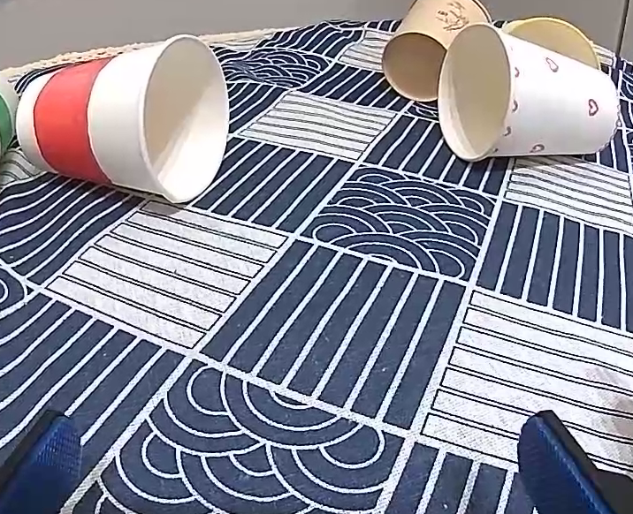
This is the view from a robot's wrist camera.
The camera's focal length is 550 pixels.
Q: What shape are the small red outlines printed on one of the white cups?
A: Hearts
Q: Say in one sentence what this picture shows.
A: Several paper cups lie on their sides on a navy and white patterned cloth, with the blue tips of a gripper at the bottom corners.
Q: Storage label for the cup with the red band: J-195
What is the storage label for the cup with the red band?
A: J-195
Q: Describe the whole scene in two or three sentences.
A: A surface is covered with a navy and white cloth in a patchwork of stripes and curved wave patterns. Tipped-over cups lie toward the back on the left and right, including a white one with a red band and a white one with a small printed pattern. Two blue gripper tips show at the bottom corners, and the middle of the cloth is clear.
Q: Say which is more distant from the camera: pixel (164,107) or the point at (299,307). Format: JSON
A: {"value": "pixel (164,107)"}
